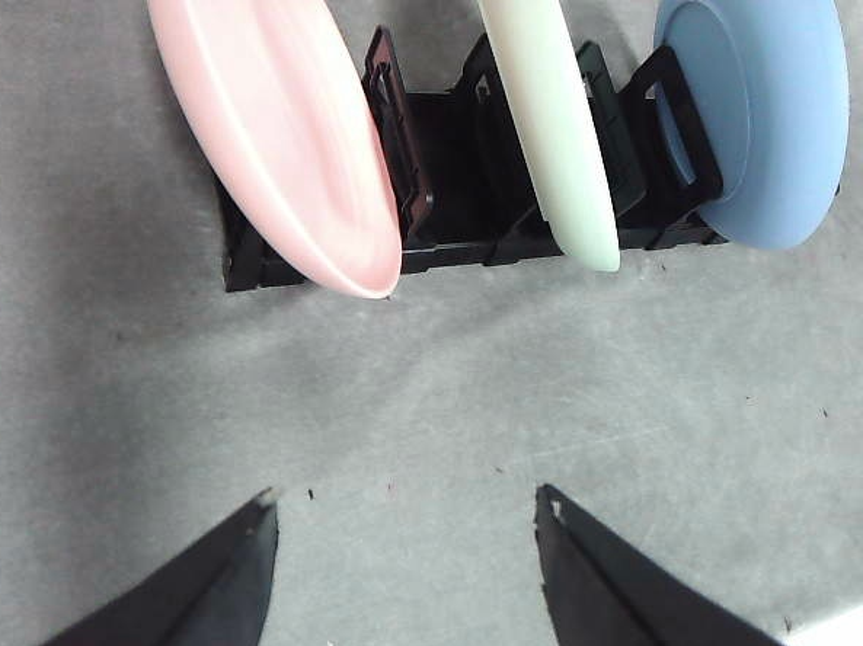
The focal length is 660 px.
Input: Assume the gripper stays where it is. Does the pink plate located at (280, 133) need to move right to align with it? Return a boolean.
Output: true
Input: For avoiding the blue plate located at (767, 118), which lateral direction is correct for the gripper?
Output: left
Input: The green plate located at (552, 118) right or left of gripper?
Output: right
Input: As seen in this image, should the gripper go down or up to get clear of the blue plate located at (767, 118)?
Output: down
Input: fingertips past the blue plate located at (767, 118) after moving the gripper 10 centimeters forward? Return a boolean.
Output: false
